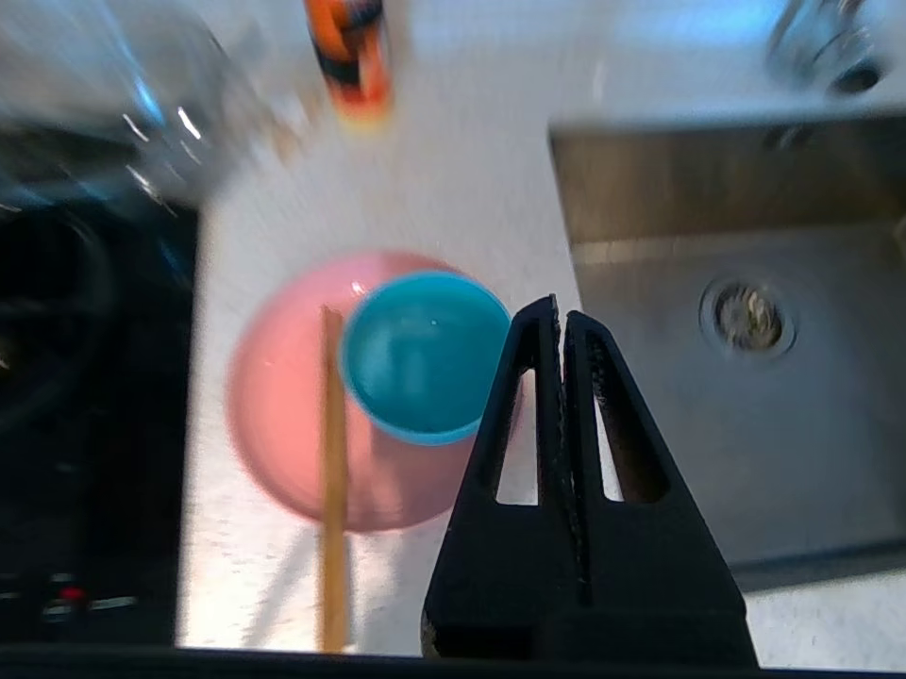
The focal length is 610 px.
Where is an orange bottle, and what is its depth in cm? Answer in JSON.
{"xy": [348, 34], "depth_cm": 42.3}
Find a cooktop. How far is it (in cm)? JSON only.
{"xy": [42, 293], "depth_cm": 43.6}
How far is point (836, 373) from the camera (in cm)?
69.7
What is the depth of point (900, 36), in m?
0.61
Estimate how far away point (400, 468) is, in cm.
41.2
